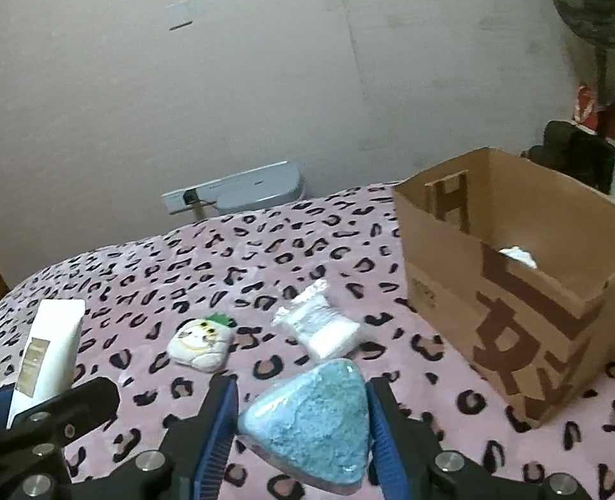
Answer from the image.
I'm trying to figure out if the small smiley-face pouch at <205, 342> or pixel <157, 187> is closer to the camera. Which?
small smiley-face pouch at <205, 342>
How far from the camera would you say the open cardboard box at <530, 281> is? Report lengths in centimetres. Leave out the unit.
24.7
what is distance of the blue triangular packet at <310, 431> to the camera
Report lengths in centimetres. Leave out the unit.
9.4
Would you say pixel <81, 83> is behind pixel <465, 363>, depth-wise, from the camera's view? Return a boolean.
true
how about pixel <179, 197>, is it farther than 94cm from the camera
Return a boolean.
true
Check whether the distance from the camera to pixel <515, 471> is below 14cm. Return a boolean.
false
